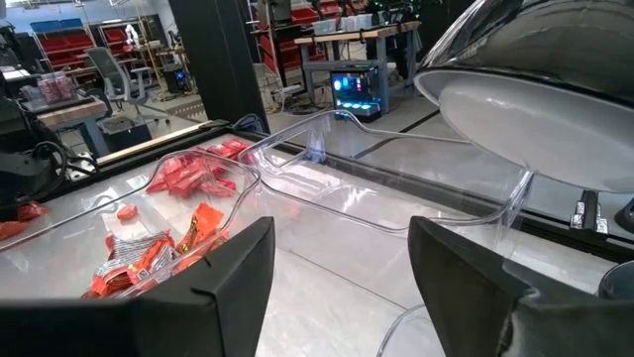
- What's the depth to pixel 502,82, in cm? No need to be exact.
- 11 centimetres
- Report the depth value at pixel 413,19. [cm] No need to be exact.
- 332 centimetres
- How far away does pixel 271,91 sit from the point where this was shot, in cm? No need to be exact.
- 352 centimetres
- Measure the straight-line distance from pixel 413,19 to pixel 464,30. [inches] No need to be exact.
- 145 inches
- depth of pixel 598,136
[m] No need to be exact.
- 0.10 metres
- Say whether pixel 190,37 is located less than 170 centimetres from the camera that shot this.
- no
